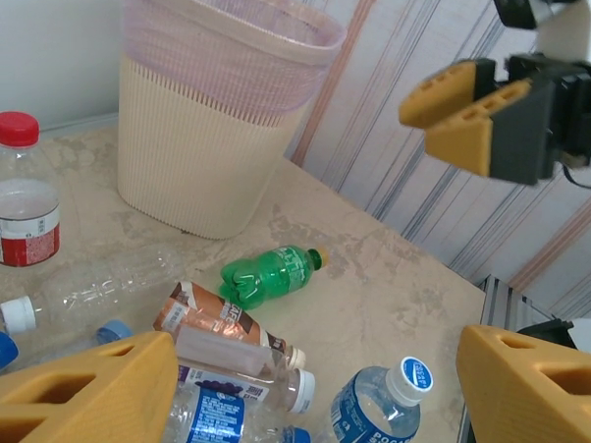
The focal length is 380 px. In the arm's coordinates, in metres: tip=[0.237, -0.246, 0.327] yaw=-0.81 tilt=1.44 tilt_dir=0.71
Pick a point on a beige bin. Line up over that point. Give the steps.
Beige bin: at (197, 138)
Where the gripper would land: below the picture
Offset right in the picture ≈ -0.090 m
Offset up in the picture ≈ 0.356 m
Picture right, in the arm's axes = (cos(yaw), sin(yaw)) = (cos(-0.81), sin(-0.81)) = (0.689, -0.724)
Picture up, in the arm's axes = (-sin(yaw), cos(yaw)) = (0.724, 0.689)
Move = offset right × picture right + offset up × picture up = -0.090 × (0.689, -0.724) + 0.356 × (0.724, 0.689) = (0.196, 0.310) m
New position = tip + move = (0.237, -0.246) + (0.196, 0.310) = (0.433, 0.064) m
Distance to move = √(0.196² + 0.310²) = 0.367 m
Lined up before the move (within 0.02 m)? 0.367 ≥ 0.02, so no
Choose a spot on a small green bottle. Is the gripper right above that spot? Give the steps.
Small green bottle: at (266, 275)
Where the gripper would land: below the picture
Offset right in the picture ≈ 0.036 m
Offset up in the picture ≈ 0.277 m
Picture right, in the arm's axes = (cos(yaw), sin(yaw)) = (cos(-0.81), sin(-0.81)) = (0.689, -0.724)
Picture up, in the arm's axes = (-sin(yaw), cos(yaw)) = (0.724, 0.689)
Move = offset right × picture right + offset up × picture up = 0.036 × (0.689, -0.724) + 0.277 × (0.724, 0.689) = (0.225, 0.165) m
New position = tip + move = (0.237, -0.246) + (0.225, 0.165) = (0.462, -0.081) m
Distance to move = √(0.225² + 0.165²) = 0.279 m
Lined up (within 0.02 m)? 0.279 ≥ 0.02, so no
